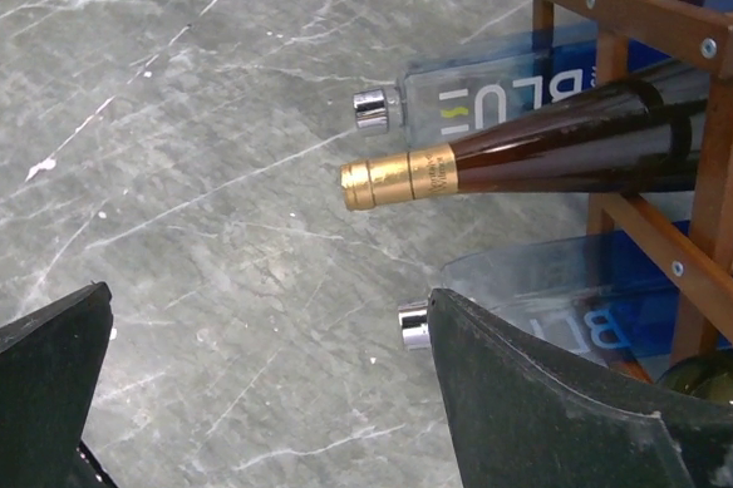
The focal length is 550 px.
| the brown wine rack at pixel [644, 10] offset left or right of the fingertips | right 175 millimetres |
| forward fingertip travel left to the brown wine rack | 164 millimetres |
